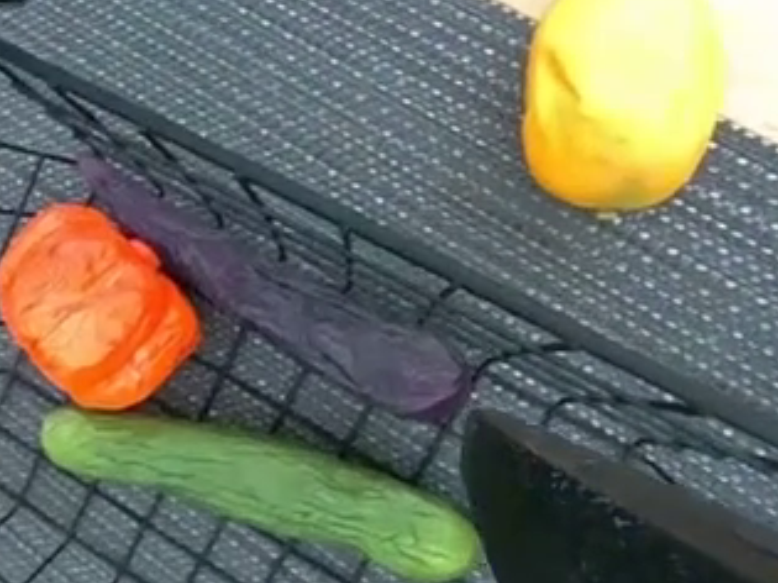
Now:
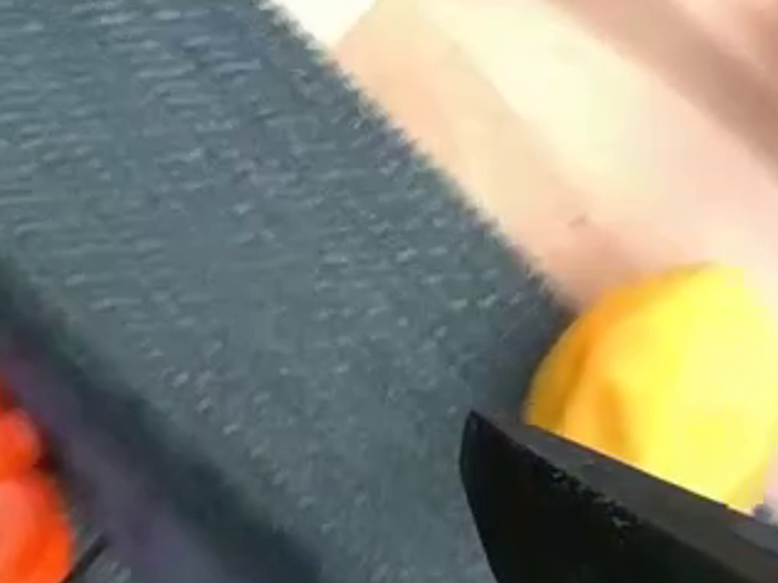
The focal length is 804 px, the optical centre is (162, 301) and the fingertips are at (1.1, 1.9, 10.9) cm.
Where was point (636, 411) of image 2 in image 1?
[572, 66]
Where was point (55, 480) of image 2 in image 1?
[170, 279]
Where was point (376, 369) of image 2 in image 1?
[415, 125]
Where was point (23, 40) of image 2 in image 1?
out of view
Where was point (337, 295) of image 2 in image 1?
[371, 79]
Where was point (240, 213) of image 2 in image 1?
[288, 40]
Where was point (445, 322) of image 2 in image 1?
[458, 74]
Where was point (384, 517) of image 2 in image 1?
[447, 242]
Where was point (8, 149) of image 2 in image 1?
[120, 43]
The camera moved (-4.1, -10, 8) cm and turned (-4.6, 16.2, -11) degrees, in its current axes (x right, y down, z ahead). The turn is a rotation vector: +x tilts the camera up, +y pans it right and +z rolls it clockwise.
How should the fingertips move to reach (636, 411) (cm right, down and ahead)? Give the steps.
In image 1: (572, 66)
Lens distortion: small
With the camera's turn undone = (572, 66) rotated by (4.6, -16.2, 11) degrees = (361, 78)
Shift in y = 78 - 411 = -333 px
Pixels from centre = 78 - 301 = -223 px
Depth = (focal length × move down - pixels from centre × move ahead) / shift = (804 × (-10) - (-223) × 8) / (-333) = (-8040 - (-1784)) / (-333) = -6256 / (-333) = 18.8 cm
Right of the camera = (x - centre x) × depth / focal length = (636 - 162) × 18.8 / 804 = 11.1 cm
Down from the camera = (y - centre y) × depth / focal length = (411 - 301) × 18.8 / 804 = 2.6 cm
From the fingertips = (right, down, depth) - fingertips = (11.1, 2.6, 18.8) - (1.1, 1.9, 10.9) = (10.0, 0.7, 7.9) cm
Would closing now pinch that exact spot? no
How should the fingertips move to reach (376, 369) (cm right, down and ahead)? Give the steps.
In image 1: (415, 125)
Lens distortion: small
With the camera's turn undone = (415, 125) rotated by (4.6, -16.2, 11) degrees = (217, 96)
Shift in y = 96 - 369 = -273 px
Pixels from centre = 96 - 301 = -205 px
Depth = (focal length × move down - pixels from centre × move ahead) / shift = (804 × (-10) - (-205) × 8) / (-273) = (-8040 - (-1640)) / (-273) = -6400 / (-273) = 23.4 cm
Right of the camera = (x - centre x) × depth / focal length = (376 - 162) × 23.4 / 804 = 6.2 cm
Down from the camera = (y - centre y) × depth / focal length = (369 - 301) × 23.4 / 804 = 2.0 cm
From the fingertips = (right, down, depth) - fingertips = (6.2, 2.0, 23.4) - (1.1, 1.9, 10.9) = (5.1, 0.1, 12.5) cm
Would closing now pinch that exact spot? no
